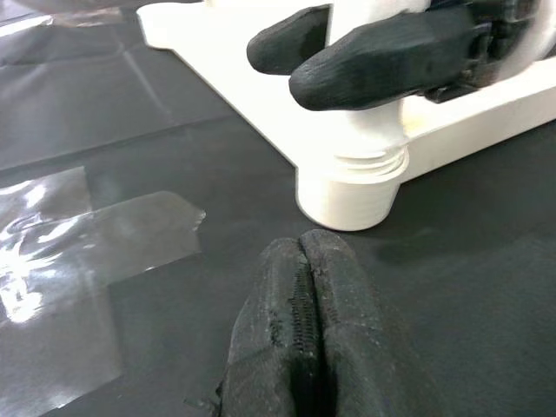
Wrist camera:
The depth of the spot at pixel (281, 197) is 22.9 centimeters.
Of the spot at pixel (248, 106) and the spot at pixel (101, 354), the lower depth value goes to the spot at pixel (101, 354).
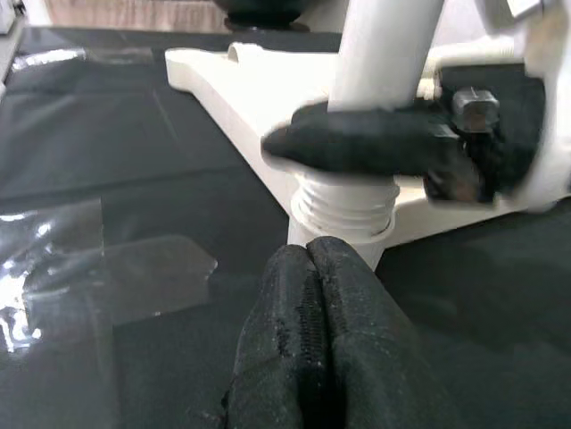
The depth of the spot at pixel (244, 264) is 21.8 centimeters.
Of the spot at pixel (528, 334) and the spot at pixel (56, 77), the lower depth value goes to the spot at pixel (528, 334).
